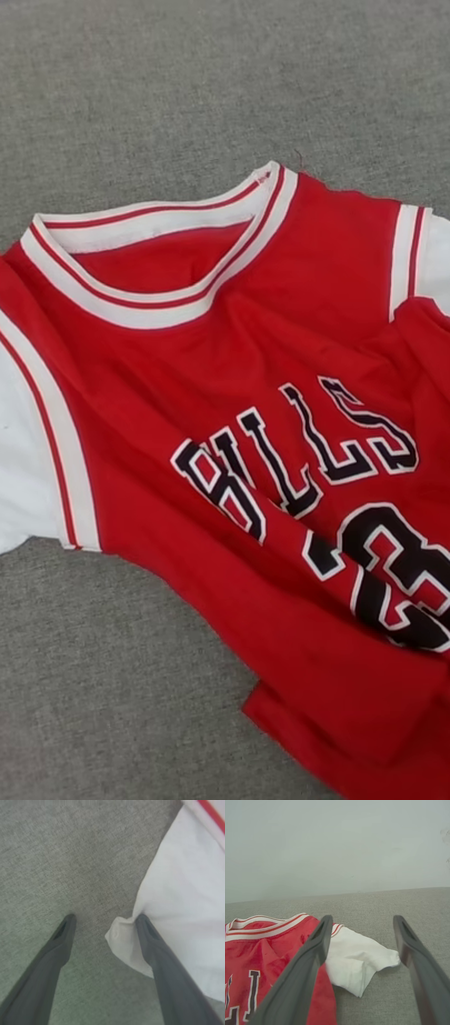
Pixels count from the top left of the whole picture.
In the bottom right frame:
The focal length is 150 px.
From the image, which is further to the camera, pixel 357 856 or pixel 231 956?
pixel 357 856

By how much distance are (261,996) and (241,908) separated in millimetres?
291

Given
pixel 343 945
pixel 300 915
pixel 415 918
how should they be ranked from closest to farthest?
pixel 343 945, pixel 415 918, pixel 300 915

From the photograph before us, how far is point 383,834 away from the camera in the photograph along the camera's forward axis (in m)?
0.478

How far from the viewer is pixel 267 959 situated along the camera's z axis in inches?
7.34

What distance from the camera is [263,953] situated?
208 mm

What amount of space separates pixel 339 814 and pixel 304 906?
0.318 m

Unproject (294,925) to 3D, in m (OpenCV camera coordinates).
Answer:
(-0.074, 0.023, 0.280)

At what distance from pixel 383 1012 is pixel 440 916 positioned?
20.8 centimetres

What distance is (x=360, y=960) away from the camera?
18.7 cm

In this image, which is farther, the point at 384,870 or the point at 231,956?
the point at 384,870

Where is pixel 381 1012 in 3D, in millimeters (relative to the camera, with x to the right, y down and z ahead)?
(45, 104, 152)

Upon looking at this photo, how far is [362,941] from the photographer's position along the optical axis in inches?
8.54

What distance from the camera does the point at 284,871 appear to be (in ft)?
1.937

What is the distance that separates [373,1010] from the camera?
0.505 feet

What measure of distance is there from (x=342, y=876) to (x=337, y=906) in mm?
257

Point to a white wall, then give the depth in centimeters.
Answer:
[318,847], 52.8 centimeters

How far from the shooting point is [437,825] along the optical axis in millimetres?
439
